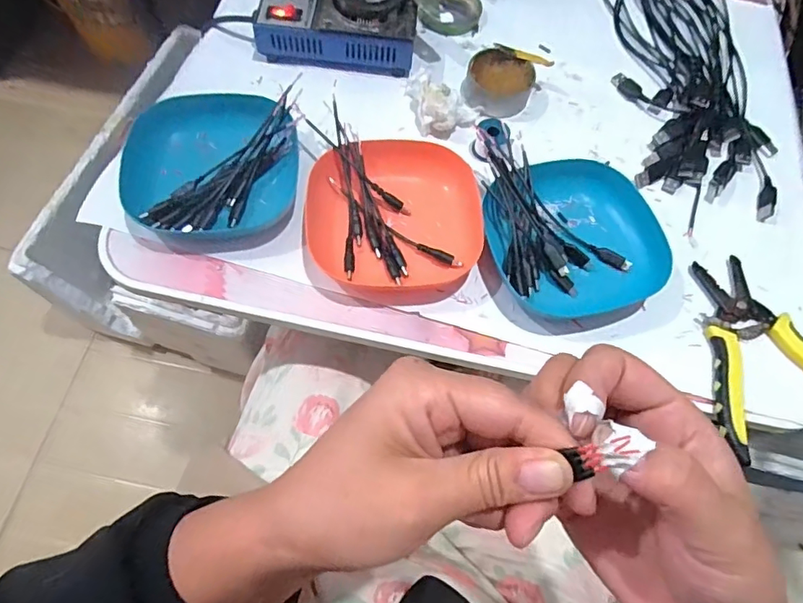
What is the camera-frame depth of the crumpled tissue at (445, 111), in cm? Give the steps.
Edges: (417, 76), (465, 128)
Physical size across the view ≈ 6.7 cm
Apparent size = √((465 - 417)² + (128 - 76)²) = 71 px
Focal length ≈ 520 px
Depth = focal length × physical size / apparent size = 520 × 6.7 / 71 = 49.1 cm
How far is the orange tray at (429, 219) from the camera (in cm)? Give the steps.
Edges: (303, 221), (483, 221)
Physical size across the view ≈ 14.9 cm
Apparent size = 483 - 303 = 180 px
Depth = focal length × physical size / apparent size = 520 × 14.9 / 180 = 43.0 cm
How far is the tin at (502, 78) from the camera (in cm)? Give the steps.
Edges: (467, 68), (529, 95)
Physical size across the view ≈ 6.7 cm
Apparent size = √((529 - 467)² + (95 - 68)²) = 68 px
Depth = focal length × physical size / apparent size = 520 × 6.7 / 68 = 51.2 cm
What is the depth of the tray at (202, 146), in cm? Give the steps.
Edges: (119, 165), (299, 165)
Physical size across the view ≈ 15.0 cm
Apparent size = 299 - 119 = 180 px
Depth = focal length × physical size / apparent size = 520 × 15.0 / 180 = 43.3 cm
